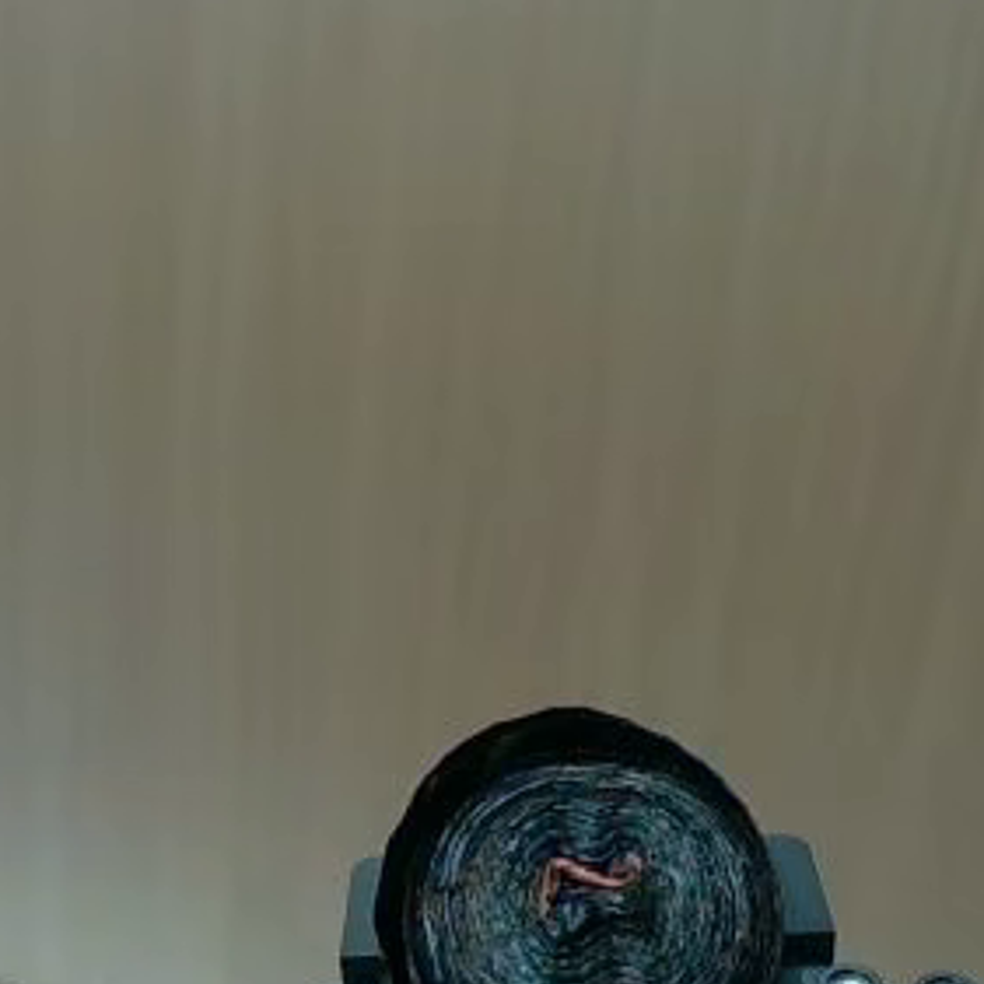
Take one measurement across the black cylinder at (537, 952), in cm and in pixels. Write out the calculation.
Actual size ≈ 4.0 cm
Endpoints: (390, 966), (780, 930)
Size in pixels = √((780 - 390)² + (966 - 930)²) = 392 px
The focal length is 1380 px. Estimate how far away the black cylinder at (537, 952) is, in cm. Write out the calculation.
Depth = focal length · actual size / size in pixels = 1380 · 4.0 / 392 = 14.1 cm
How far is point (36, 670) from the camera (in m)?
0.552
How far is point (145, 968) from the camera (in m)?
0.576
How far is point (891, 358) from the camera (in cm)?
42.9
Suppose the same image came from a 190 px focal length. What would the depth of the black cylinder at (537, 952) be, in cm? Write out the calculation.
Depth = focal length · actual size / size in pixels = 190 · 4.0 / 392 = 1.9 cm
